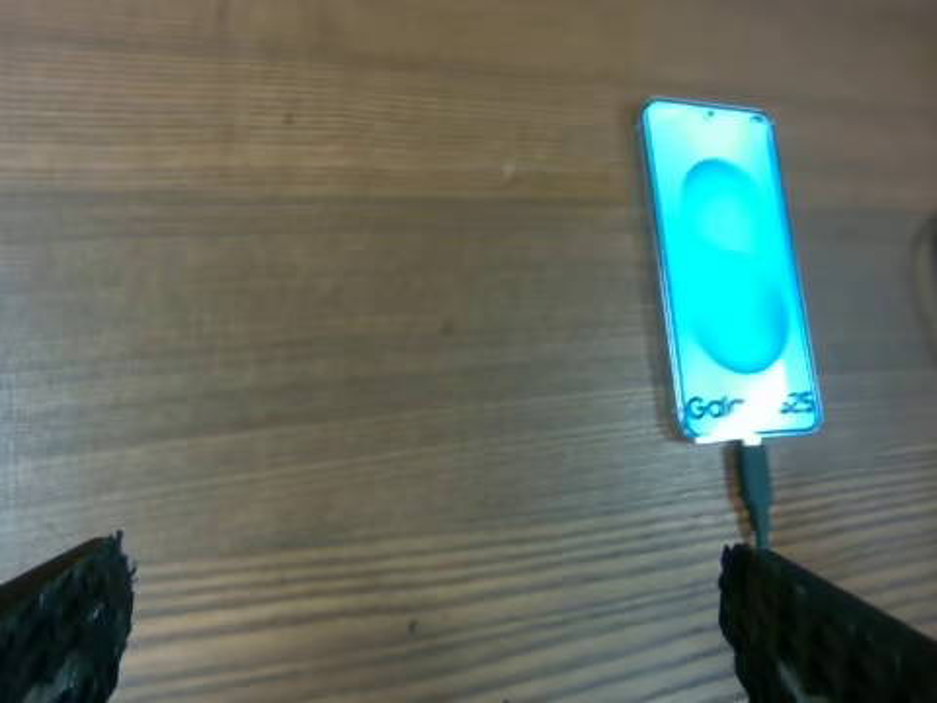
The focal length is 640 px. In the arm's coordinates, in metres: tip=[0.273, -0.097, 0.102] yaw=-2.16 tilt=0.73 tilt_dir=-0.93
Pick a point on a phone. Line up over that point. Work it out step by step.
Phone: at (731, 280)
Spot straight below the gripper: (330, 532)
Error right in the image ≈ 0.163 m
Error up in the image ≈ 0.102 m
Image right, in the arm's axes = (cos(yaw), sin(yaw)) = (cos(-2.16), sin(-2.16)) = (-0.556, -0.831)
Image up, in the arm's axes = (-sin(yaw), cos(yaw)) = (0.831, -0.556)
Move = error right × image right + error up × image up = 0.163 × (-0.556, -0.831) + 0.102 × (0.831, -0.556) = (-0.006, -0.192) m
Goal = tip + move = (0.273, -0.097) + (-0.006, -0.192) = (0.267, -0.289) m
Length of the move = √((-0.006)² + (-0.192)²) = 0.192 m
Already lined up (within 0.02 m)? 0.192 ≥ 0.02, so no
